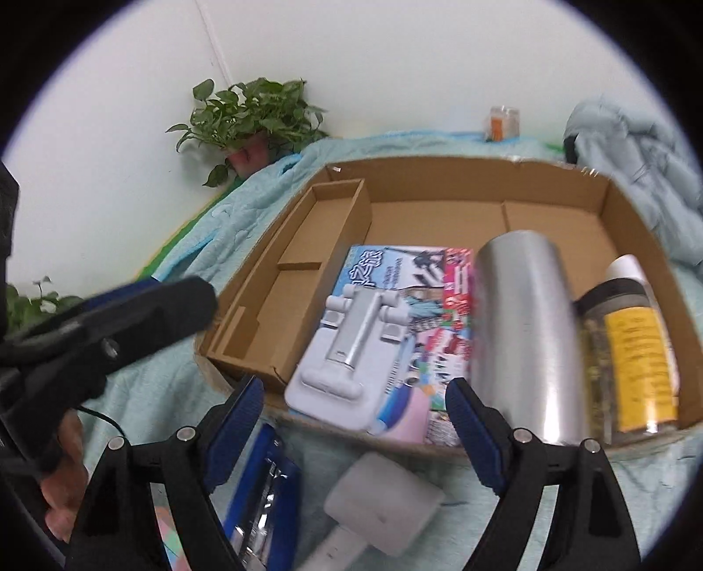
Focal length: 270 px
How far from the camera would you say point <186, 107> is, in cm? 60.0 centimeters
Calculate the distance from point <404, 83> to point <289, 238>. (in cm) 67.3 centimeters
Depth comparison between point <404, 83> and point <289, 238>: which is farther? point <404, 83>
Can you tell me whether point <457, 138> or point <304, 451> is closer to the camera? point <304, 451>
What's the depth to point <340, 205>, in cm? 35.0 centimeters
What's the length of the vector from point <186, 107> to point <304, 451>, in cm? 101.0 centimeters
